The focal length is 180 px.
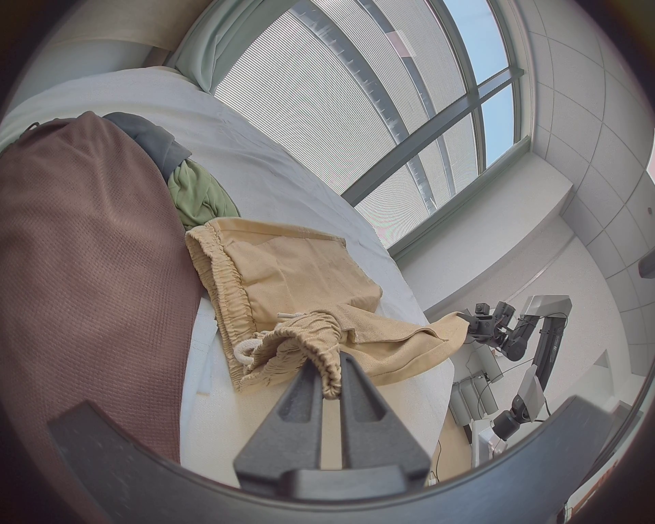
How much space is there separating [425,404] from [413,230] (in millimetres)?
1954

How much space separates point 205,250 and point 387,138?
5.210 feet

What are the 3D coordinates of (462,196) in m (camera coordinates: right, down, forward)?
(1.589, -0.782, 1.687)

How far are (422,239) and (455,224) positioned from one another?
17.72 inches

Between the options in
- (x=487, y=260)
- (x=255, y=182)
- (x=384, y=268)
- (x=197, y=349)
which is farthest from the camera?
(x=487, y=260)

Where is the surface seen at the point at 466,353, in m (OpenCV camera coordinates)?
(1.931, 1.263, 1.895)

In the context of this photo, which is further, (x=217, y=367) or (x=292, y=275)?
(x=292, y=275)

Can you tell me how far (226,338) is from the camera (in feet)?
0.475

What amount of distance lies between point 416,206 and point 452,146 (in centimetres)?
73.8

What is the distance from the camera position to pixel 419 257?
202.5 cm

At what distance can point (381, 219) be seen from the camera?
1782mm

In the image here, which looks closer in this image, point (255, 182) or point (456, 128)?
point (255, 182)

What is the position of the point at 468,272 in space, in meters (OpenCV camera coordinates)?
(1.586, 0.108, 1.655)

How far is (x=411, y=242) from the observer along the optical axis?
2040 mm

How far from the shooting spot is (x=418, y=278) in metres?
1.981

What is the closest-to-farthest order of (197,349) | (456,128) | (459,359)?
(197,349)
(456,128)
(459,359)

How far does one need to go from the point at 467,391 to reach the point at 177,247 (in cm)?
279.5

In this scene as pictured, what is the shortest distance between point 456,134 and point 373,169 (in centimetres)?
94.4

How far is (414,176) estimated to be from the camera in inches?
57.91

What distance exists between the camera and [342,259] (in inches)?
19.22

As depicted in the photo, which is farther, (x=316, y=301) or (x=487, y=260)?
(x=487, y=260)

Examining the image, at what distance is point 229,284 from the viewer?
0.154 m

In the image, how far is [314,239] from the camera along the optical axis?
42.4 centimetres
